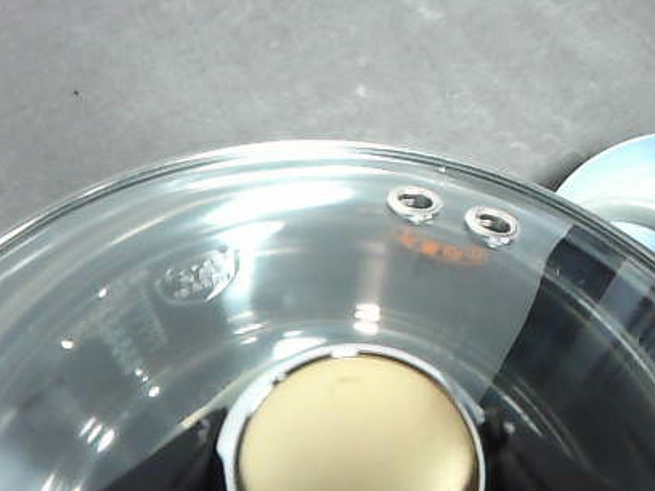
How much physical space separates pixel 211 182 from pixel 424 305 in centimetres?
7.1

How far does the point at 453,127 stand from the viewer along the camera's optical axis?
0.413 metres

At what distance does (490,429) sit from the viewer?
11.6 centimetres

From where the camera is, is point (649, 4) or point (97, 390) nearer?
point (97, 390)

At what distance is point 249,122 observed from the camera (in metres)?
0.410

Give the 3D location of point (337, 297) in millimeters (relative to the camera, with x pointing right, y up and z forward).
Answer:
(3, -15, 213)

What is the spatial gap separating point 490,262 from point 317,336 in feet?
0.179

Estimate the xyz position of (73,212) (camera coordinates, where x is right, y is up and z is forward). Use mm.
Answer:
(-71, 9, 208)

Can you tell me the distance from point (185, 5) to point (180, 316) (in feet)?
0.969

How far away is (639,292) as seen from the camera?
19.4 centimetres

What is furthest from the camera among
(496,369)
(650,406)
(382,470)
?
(496,369)

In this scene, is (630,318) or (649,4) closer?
(630,318)

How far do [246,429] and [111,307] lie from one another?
106 millimetres

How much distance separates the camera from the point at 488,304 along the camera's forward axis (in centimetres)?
20.6

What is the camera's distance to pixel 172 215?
20.9 cm

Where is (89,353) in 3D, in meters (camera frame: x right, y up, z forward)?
(-0.066, -0.030, 0.205)

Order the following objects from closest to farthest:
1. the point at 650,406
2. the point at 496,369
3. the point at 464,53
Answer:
the point at 650,406 → the point at 496,369 → the point at 464,53

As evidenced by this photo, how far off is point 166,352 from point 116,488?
115mm

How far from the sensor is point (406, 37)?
1.461 ft

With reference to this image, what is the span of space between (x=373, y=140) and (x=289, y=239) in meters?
0.206

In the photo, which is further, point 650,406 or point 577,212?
point 577,212

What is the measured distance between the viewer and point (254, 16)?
1.475 ft

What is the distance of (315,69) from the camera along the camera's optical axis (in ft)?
1.413
